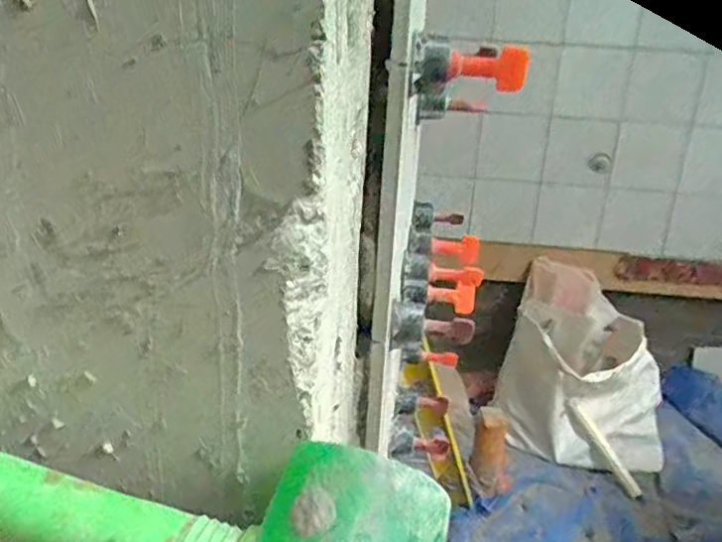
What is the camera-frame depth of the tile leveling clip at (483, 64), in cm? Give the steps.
Opposite edges: (413, 61), (527, 74)
Physical size parallel to the image plane: about 5.9 cm
Apparent size = sqrt((527 - 413)^2 + (74 - 61)^2) = 115 px
Focal length: about 630 px
Distance = focal length * physical size / apparent size = 630 * 5.9 / 115 = 32.3 cm
